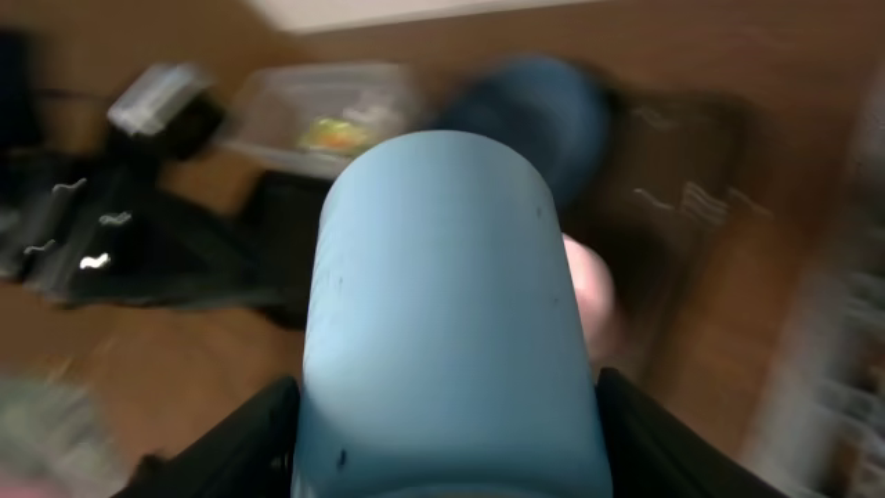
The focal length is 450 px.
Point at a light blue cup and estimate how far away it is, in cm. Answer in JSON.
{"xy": [450, 401], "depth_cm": 7.6}
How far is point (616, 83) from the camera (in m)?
0.434
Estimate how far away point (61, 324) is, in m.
0.869
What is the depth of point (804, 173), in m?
0.316
